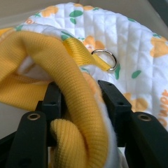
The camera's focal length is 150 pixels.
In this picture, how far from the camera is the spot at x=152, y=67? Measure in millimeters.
The camera is 145 millimeters from the spot at x=152, y=67.

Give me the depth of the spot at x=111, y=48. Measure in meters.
I'd estimate 0.161 meters.

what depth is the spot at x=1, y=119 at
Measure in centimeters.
Its depth is about 14.6 centimeters.

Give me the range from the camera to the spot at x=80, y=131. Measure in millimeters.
The camera is 76 millimeters from the spot at x=80, y=131.

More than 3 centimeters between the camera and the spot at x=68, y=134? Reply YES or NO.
YES

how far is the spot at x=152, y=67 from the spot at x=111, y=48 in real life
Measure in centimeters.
I'd say 4.2 centimeters.

